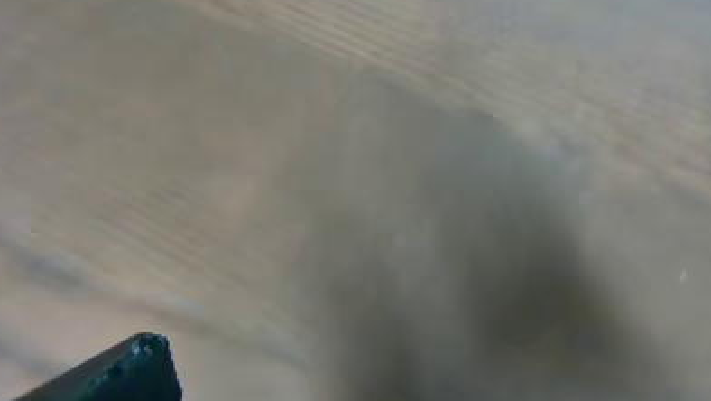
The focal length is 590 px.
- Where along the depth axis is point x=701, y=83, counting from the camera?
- 14.9in
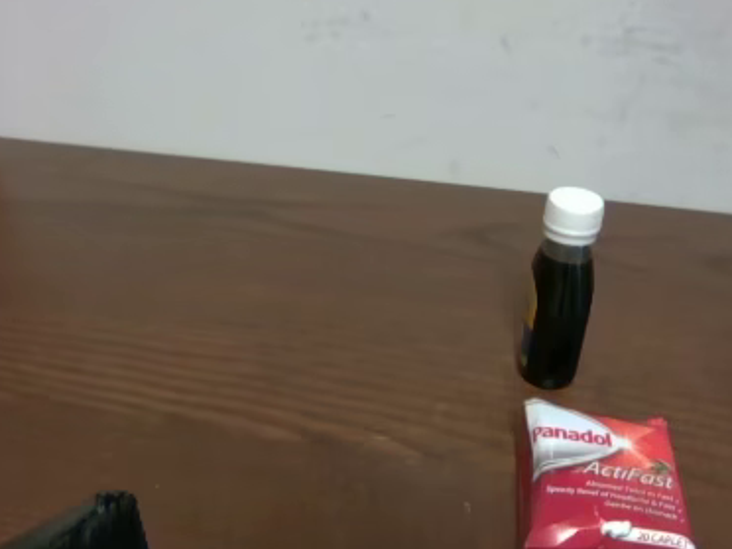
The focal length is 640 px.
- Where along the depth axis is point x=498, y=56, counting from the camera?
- 20.9in
